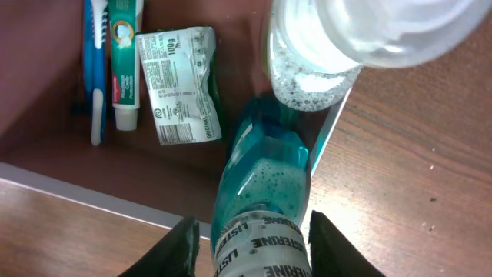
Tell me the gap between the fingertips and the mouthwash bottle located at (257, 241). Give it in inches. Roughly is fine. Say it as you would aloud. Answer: One inch.
